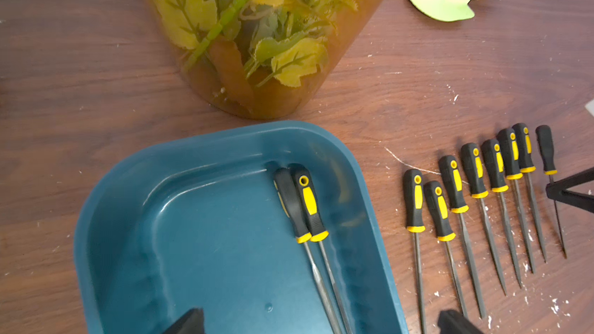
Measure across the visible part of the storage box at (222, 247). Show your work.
Physical size: about 17.4 cm
Opposite edges: (73, 247), (384, 247)
Size in the image = 384 - 73 = 311 px
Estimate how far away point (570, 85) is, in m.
0.407
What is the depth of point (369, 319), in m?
0.199
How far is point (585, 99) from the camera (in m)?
0.416
